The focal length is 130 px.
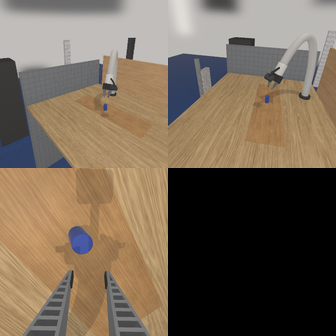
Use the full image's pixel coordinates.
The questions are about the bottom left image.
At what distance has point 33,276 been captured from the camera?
24.5 centimetres

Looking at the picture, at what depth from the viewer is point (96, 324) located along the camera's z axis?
32.8 cm

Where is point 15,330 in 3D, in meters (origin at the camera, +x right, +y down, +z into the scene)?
(-0.148, 0.169, 0.283)

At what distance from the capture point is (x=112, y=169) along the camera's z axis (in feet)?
0.659

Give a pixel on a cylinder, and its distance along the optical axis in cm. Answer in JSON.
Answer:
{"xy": [80, 240], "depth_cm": 17.6}

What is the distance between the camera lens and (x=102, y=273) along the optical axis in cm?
27.2

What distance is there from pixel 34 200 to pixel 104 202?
112 mm

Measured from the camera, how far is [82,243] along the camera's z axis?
17.9 centimetres

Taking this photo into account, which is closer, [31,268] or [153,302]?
[31,268]

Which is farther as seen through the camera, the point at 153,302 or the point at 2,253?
the point at 153,302

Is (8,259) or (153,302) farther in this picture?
(153,302)

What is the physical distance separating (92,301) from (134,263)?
0.428ft

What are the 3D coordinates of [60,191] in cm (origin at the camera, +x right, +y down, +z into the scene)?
(-3.6, -9.3, 19.9)

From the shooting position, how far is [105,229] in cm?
23.6

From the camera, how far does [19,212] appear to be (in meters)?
0.200

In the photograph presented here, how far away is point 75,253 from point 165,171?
0.715 feet

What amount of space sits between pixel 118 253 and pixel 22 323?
0.254m

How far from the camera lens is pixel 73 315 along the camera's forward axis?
0.301 meters
